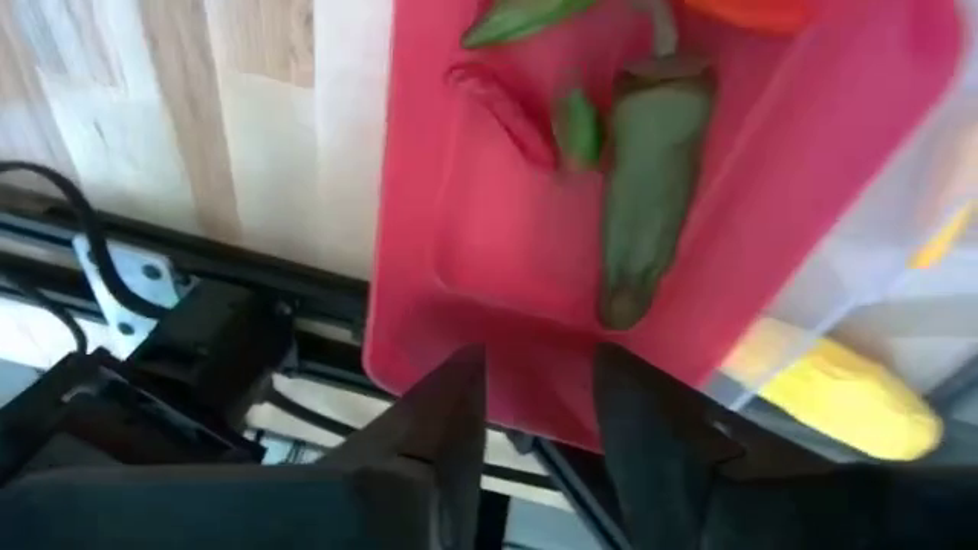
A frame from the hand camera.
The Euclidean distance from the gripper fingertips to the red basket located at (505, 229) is 12.6 cm.
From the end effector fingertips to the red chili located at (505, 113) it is 10.9 cm.
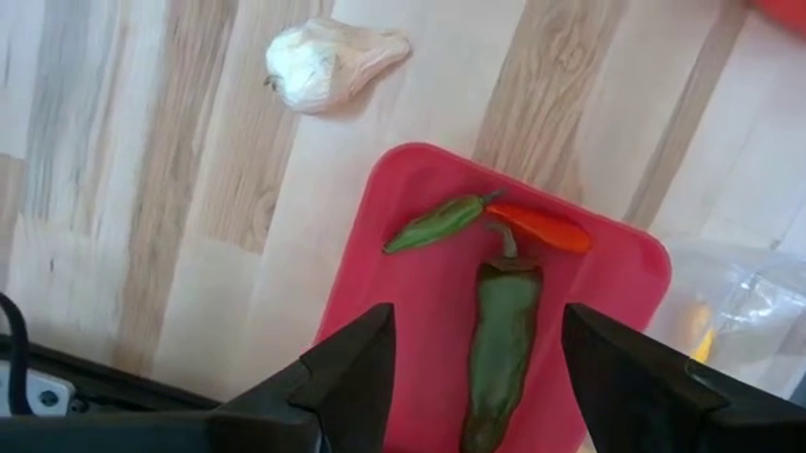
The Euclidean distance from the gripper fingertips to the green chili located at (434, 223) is 11.8 cm.
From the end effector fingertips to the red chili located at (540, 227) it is 12.6 cm.
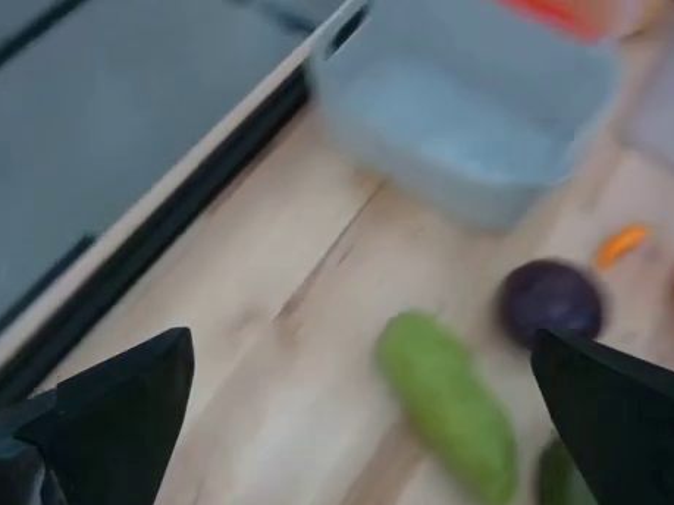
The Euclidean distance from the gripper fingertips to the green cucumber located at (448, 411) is 18.5 cm.
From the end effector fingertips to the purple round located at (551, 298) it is 22.3 cm.
